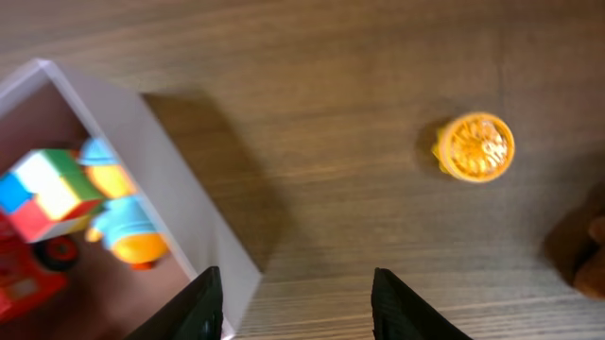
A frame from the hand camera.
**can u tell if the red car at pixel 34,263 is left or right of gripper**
Left.

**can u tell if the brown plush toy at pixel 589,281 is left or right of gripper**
Right.

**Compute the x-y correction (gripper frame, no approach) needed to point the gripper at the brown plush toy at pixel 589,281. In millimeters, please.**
Right 218mm, down 102mm.

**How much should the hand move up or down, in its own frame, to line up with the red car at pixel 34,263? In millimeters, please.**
Down 91mm.

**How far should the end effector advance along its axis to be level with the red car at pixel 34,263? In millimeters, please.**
109mm.

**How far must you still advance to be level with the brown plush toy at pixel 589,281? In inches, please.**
4.1in.

